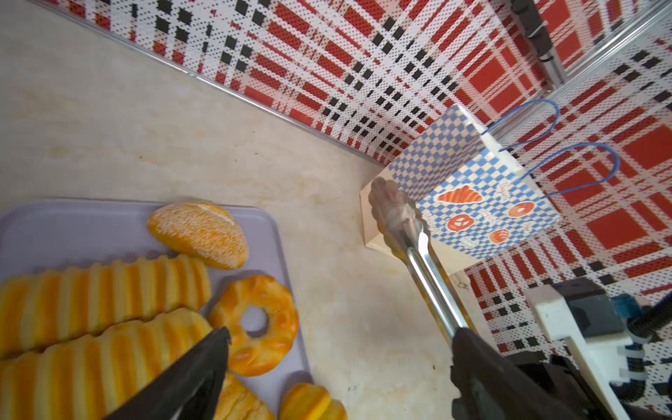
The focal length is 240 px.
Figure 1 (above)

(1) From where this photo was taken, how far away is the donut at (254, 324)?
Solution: ~29.7 cm
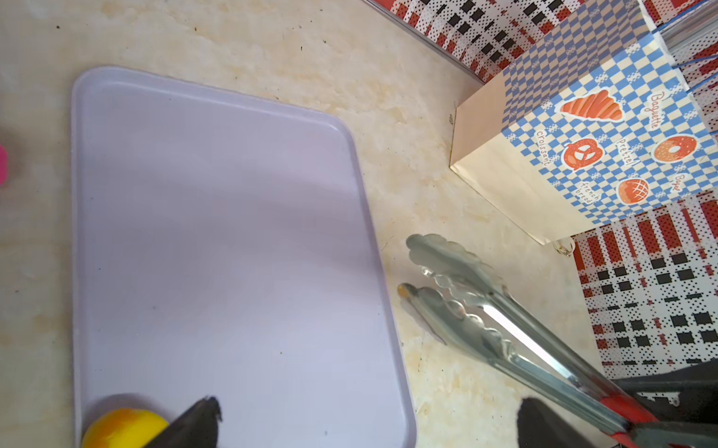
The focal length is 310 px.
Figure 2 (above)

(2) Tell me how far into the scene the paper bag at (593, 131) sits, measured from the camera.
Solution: ~42.1 cm
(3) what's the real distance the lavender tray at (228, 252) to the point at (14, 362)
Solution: ~14.3 cm
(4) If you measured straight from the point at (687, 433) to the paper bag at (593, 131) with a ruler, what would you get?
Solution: ~35.4 cm
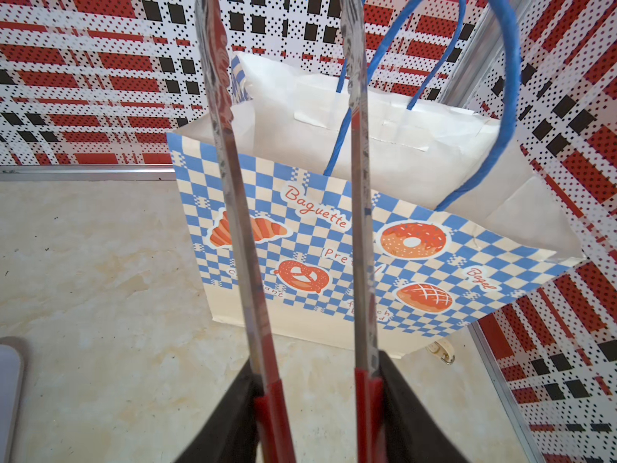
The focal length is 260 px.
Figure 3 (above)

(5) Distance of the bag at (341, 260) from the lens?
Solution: ~21.1 cm
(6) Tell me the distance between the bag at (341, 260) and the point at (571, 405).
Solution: ~40.3 cm
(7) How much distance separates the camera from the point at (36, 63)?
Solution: ~38.1 cm
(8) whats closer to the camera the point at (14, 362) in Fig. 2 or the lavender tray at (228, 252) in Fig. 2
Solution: the point at (14, 362) in Fig. 2
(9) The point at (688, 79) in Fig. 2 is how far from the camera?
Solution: ~64.1 cm
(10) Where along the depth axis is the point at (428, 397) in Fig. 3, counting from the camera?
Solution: ~35.7 cm
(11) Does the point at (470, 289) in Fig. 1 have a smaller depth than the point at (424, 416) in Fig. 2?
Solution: no
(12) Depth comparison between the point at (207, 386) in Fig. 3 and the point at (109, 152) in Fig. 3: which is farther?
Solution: the point at (109, 152) in Fig. 3
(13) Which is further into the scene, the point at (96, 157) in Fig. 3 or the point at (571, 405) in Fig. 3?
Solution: the point at (96, 157) in Fig. 3
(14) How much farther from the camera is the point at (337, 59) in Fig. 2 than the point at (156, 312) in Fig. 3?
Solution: 9.3 cm
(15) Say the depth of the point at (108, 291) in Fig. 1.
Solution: ~20.1 cm
